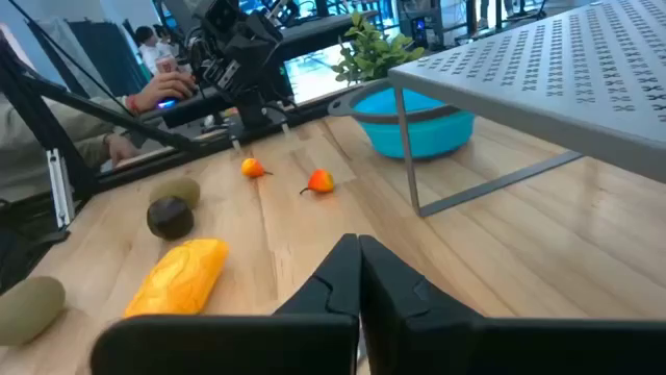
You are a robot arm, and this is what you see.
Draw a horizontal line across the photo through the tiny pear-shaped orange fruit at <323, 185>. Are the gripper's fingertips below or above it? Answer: Below
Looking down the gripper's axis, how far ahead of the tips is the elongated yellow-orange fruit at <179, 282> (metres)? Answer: 0.146 m
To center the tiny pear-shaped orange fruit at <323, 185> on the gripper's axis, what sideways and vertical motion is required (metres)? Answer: 0.021 m left / 0.094 m down
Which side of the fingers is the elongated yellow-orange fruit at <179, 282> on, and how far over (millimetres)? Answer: 141 mm left
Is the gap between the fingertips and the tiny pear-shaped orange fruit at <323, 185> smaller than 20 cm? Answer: No
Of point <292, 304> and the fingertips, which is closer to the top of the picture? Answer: The fingertips
